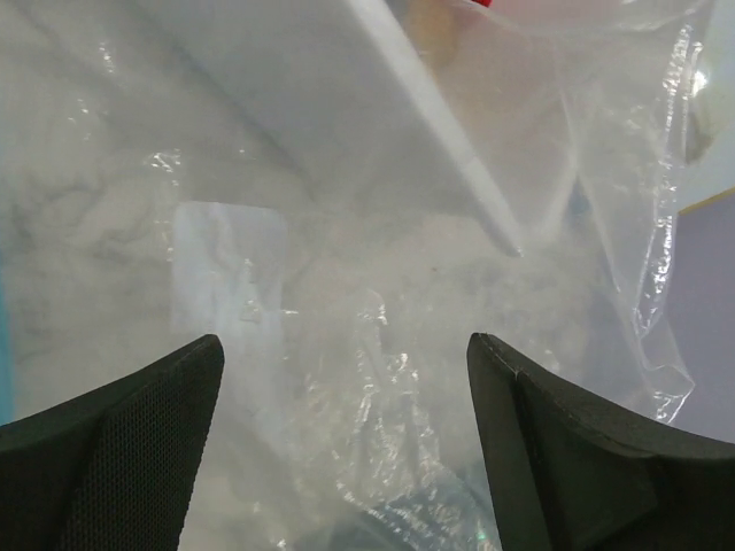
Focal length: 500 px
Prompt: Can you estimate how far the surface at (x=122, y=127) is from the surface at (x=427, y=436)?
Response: I'd say 36 centimeters.

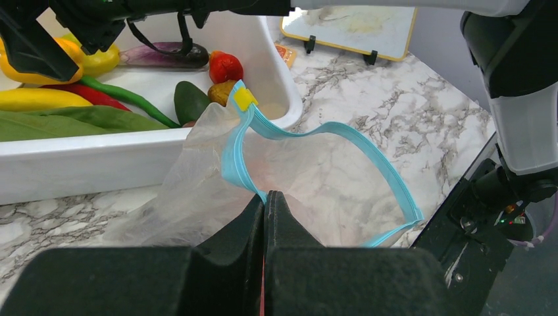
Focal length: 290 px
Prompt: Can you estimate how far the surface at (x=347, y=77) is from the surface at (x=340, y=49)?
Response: I'd say 9 centimeters.

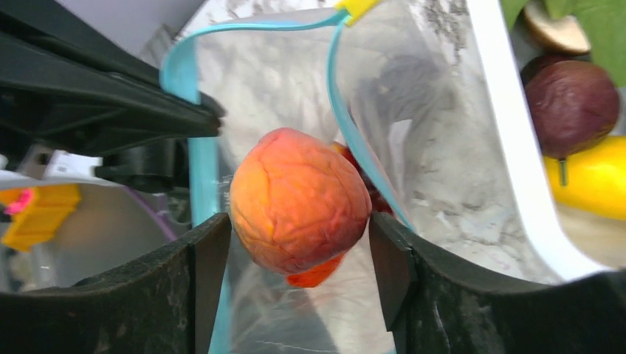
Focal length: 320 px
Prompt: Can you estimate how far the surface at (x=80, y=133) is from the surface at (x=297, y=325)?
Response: I'd say 31 centimeters.

